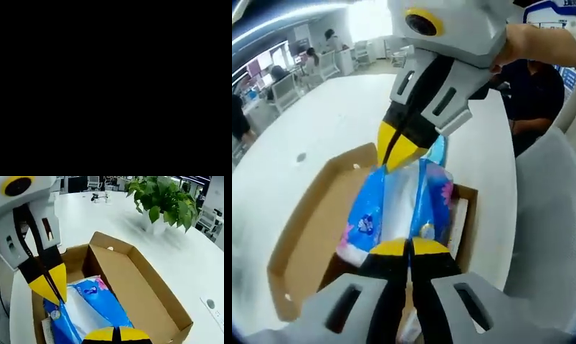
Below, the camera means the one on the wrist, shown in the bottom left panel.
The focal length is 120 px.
**Question:** What's the depth to the box seen at (149, 301) in inches? Round it.
**Answer:** 11 inches

**Question:** Please tell me the depth of the potted green plant seen at (163, 192) as seen from the camera. Answer in inches. Round it.
**Answer:** 17 inches

**Question:** Please give distance of the potted green plant seen at (163, 192) from the lid seen at (134, 282). Answer in inches. Round it.
**Answer:** 16 inches

**Question:** So how far is the pack seen at (86, 309) from the large white round table seen at (196, 268) in inches? Round it.
**Answer:** 19 inches

